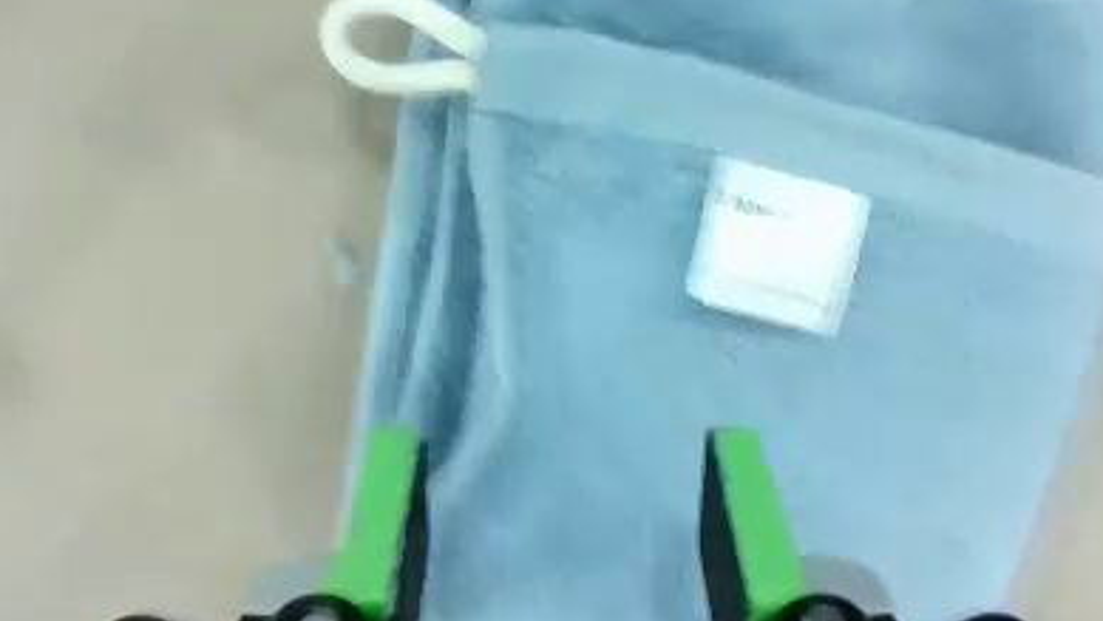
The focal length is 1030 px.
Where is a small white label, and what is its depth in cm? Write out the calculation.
Pixel: (775, 245)
Edges: (759, 319), (795, 176)
Size in pixels = √((795 - 759)² + (319 - 176)²) = 147 px
Real size ≈ 3.1 cm
Distance from the camera = focal length · real size / size in pixels = 1030 · 3.1 / 147 = 21.7 cm
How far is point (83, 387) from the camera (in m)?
0.239
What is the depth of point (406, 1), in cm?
21.5
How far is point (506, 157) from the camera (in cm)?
21.4
